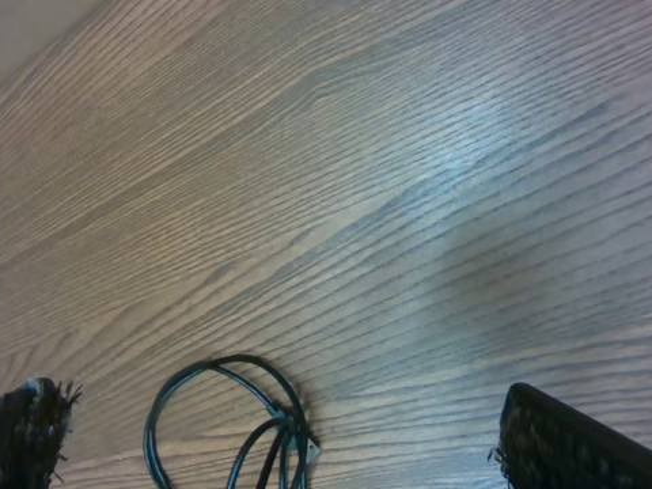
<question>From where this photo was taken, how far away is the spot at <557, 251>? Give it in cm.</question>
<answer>roughly 27.1 centimeters</answer>
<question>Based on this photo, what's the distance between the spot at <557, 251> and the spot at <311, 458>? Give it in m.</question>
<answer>roughly 0.218 meters</answer>
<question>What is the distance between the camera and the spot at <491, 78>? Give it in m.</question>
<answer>roughly 0.278 meters</answer>
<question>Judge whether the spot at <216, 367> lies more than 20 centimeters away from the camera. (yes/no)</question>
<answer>yes</answer>
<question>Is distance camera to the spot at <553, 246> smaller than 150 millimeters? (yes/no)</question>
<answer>no</answer>
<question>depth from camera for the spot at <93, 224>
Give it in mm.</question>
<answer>roughly 378 millimeters</answer>
